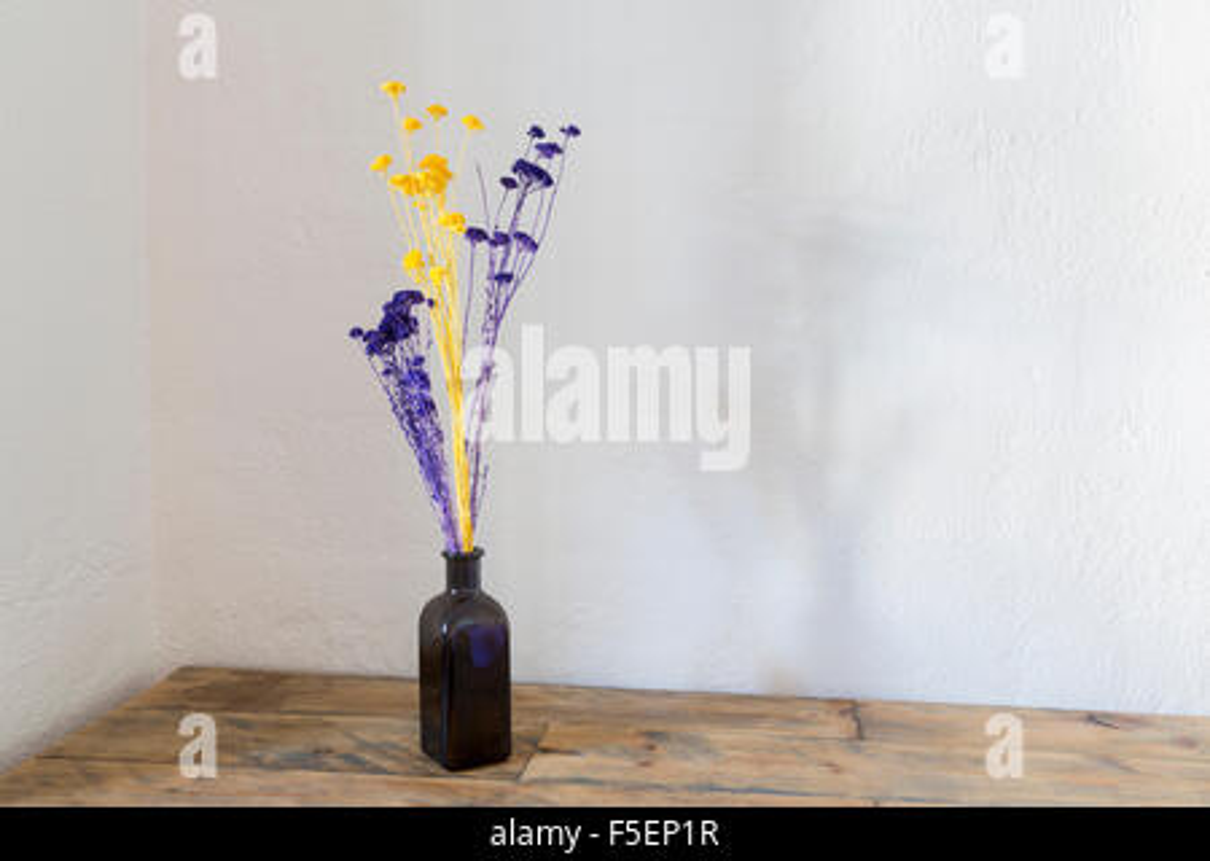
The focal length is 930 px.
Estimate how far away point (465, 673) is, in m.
0.958
